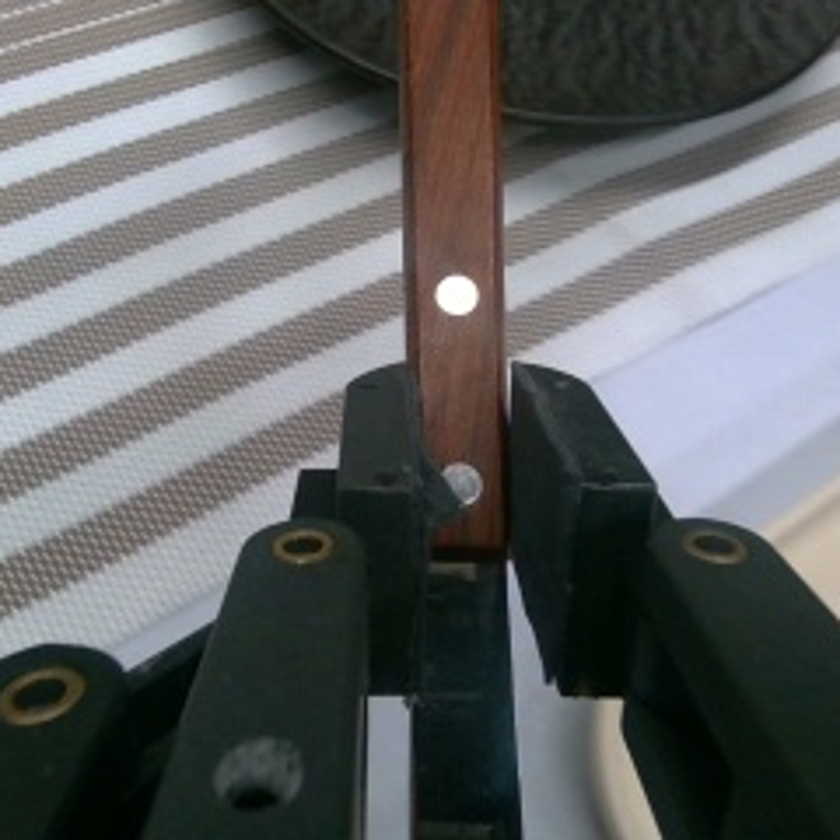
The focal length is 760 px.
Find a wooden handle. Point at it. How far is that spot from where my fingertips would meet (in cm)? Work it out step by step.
Where the fingertips would meet: at (453, 433), depth ≈ 11.2 cm
Wooden handle: at (449, 264), depth ≈ 10.5 cm
Forward = object depth - fingertip depth = 10.5 - 11.2 = -0.7 cm
Right of the fingertips ≈ -0.1 cm
Down from the fingertips ≈ -2.4 cm
Total distance = sqrt(forward^2 + right^2 + down^2) = sqrt((-0.7)^2 + (-0.1)^2 + (-2.4)^2) = 2.5 cm
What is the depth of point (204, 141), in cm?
20.2
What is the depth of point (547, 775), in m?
0.147
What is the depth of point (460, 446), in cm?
10.2
